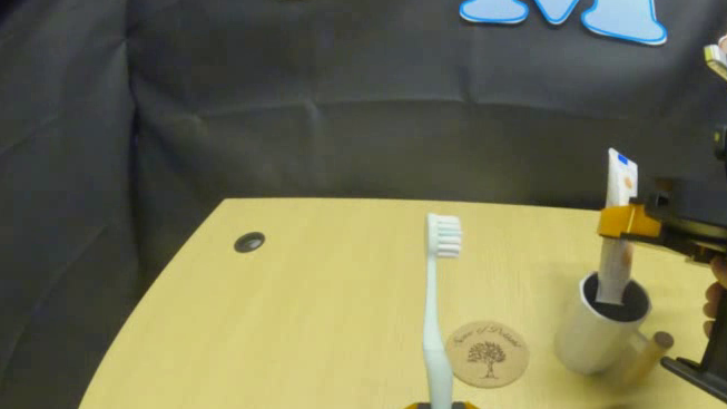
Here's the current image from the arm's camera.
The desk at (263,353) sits 16.0 inches from the camera.
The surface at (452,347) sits 15.6 inches from the camera.
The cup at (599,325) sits 11.0 inches from the camera.
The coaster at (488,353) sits 14.9 inches from the camera.
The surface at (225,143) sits 39.2 inches from the camera.
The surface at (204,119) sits 38.5 inches from the camera.
